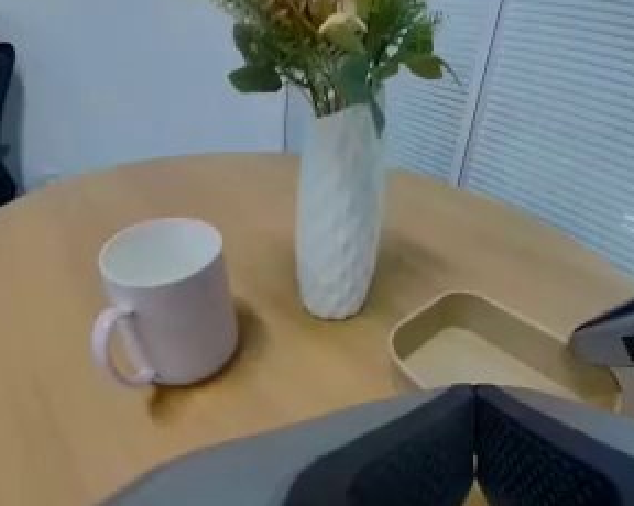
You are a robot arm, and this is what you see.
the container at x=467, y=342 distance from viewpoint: 29.5 centimetres
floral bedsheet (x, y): no floral bedsheet in this image
